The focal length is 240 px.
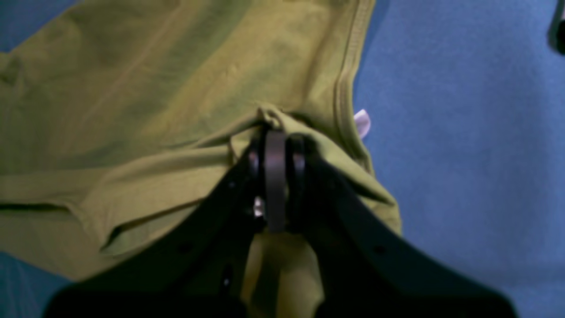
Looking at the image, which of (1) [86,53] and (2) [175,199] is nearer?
(2) [175,199]

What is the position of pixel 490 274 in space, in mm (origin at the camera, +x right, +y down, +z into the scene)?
(102, 57, 117)

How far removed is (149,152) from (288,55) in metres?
0.108

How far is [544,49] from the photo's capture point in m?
0.120

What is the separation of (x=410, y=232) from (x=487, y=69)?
0.314 feet

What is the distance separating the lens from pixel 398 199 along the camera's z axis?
13.2cm

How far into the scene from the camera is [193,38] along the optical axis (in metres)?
0.152

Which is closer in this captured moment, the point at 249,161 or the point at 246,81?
the point at 249,161

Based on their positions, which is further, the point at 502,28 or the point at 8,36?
the point at 8,36

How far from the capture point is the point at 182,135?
14.8cm

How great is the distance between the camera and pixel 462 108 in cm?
12.8

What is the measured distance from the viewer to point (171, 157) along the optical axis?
0.145 meters

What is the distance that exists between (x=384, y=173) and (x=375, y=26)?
0.294ft

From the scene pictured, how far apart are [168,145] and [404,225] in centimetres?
14.7

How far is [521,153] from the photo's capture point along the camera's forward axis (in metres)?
0.119

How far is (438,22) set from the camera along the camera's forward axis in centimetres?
13.6

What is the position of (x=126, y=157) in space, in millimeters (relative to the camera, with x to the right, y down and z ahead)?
(-109, -2, 166)
